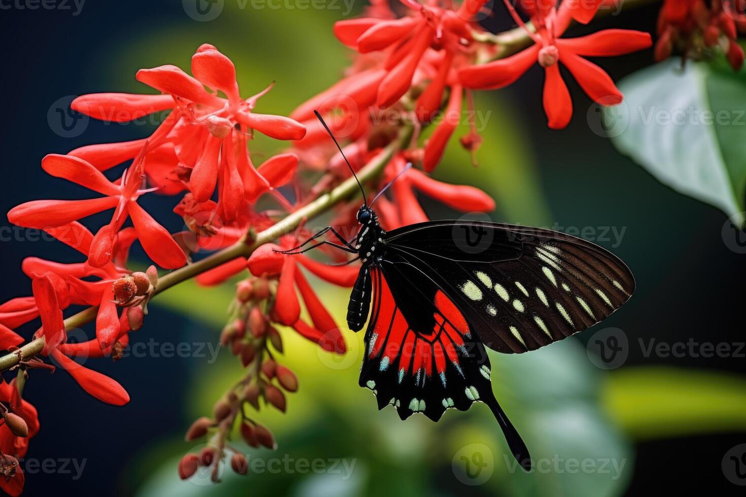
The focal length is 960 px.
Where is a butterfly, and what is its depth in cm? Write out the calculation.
Position in the image: (466, 304)
Edge pixels: (347, 322), (633, 283)
Size in the image = sqrt((633 - 347)^2 + (322 - 283)^2) = 289 px
Real size: about 6.0 cm
Depth = focal length * real size / size in the image = 960 * 6.0 / 289 = 19.9 cm
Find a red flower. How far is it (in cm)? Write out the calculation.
Position in the image: (87, 208)
Edge pixels: (19, 205), (185, 257)
Size in the image = sqrt((185 - 19)^2 + (257 - 205)^2) = 174 px
Real size: about 3.1 cm
Depth = focal length * real size / size in the image = 960 * 3.1 / 174 = 17.1 cm
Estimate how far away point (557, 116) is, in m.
0.190
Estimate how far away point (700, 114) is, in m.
0.217
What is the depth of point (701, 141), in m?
0.214
